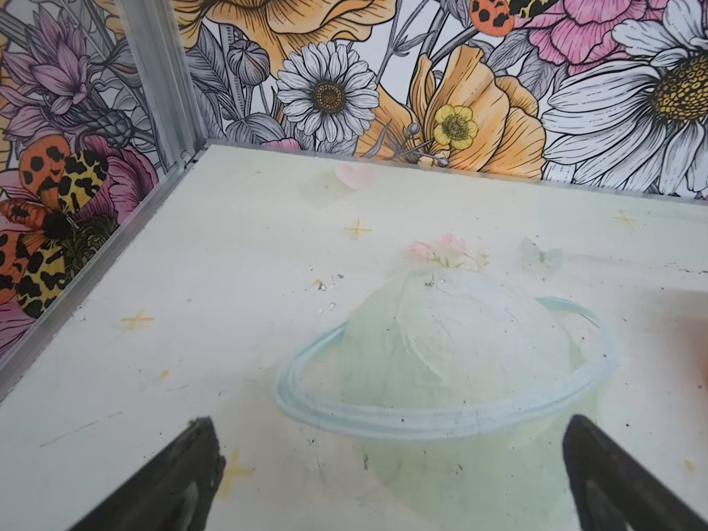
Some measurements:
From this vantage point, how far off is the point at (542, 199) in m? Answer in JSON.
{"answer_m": 0.408}
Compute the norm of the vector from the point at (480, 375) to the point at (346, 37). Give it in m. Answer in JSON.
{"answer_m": 0.363}
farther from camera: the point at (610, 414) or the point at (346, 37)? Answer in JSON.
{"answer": "point at (346, 37)"}
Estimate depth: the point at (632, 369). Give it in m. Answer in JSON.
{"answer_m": 0.261}
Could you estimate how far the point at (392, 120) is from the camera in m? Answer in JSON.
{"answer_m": 0.445}
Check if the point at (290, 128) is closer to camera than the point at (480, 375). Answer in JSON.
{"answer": false}
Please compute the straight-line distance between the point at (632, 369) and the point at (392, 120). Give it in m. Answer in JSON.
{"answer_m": 0.358}
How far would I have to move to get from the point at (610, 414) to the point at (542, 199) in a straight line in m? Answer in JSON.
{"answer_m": 0.250}
